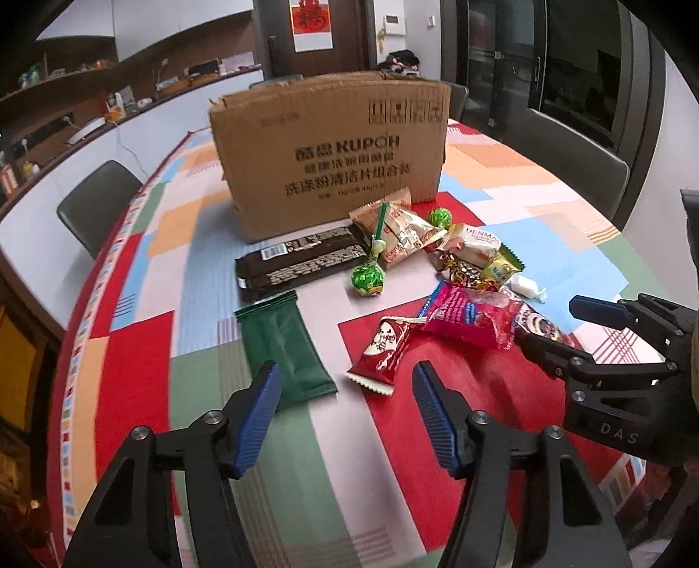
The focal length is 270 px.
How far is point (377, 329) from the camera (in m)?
0.179
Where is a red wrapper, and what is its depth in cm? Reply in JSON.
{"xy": [375, 369], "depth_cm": 15.8}
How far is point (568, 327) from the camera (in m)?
0.177
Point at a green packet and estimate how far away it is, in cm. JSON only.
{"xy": [273, 328], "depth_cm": 19.1}
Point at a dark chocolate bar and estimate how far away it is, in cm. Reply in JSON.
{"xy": [275, 269], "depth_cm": 22.2}
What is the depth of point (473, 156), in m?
0.414
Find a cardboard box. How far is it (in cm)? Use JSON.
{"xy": [306, 150], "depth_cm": 21.1}
